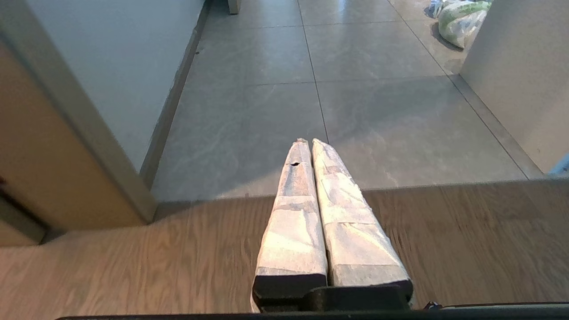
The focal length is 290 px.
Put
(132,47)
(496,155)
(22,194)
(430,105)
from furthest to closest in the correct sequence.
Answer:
(430,105), (496,155), (132,47), (22,194)

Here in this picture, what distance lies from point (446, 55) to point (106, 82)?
1.50 m

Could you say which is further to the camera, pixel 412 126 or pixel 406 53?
pixel 406 53

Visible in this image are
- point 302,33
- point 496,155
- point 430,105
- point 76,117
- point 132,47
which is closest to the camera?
point 76,117

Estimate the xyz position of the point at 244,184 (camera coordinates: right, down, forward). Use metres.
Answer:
(-0.125, 0.062, 0.929)

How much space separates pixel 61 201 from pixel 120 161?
0.655 ft

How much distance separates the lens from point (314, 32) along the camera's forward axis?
1.66m

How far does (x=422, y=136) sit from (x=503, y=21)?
50.9 cm

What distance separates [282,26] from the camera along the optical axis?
173.0cm

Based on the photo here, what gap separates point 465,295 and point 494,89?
83.4 cm

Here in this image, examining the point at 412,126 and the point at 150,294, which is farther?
the point at 412,126

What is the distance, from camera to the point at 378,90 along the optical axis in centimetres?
125.6

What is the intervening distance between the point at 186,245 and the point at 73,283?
11.28 inches

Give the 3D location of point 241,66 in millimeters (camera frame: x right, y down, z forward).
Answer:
(-205, -487, 1428)

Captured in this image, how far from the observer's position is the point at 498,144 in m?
1.02

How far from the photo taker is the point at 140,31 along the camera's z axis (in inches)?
37.29

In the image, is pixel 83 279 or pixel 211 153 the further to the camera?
pixel 211 153

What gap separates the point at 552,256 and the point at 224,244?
86.1cm

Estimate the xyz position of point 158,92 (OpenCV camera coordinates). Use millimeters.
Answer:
(-466, -270, 1076)

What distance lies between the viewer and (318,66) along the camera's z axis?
1409 millimetres

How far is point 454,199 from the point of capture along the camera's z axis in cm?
86.4

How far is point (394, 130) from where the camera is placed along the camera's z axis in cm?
108.0

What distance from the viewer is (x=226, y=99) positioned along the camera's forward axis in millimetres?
1241
